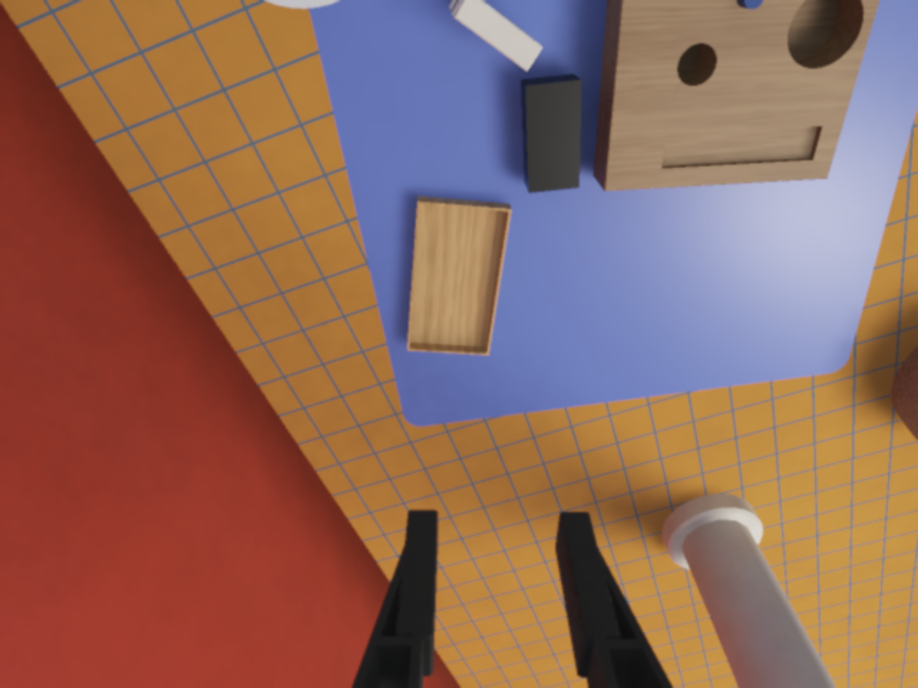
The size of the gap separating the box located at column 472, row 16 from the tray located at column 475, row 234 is 9.0 cm.
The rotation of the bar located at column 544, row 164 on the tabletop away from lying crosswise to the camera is 85 deg.
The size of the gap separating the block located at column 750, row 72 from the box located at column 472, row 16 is 4.6 cm.
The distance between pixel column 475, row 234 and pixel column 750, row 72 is 18.6 cm.
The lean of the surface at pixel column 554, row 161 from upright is 90 deg.
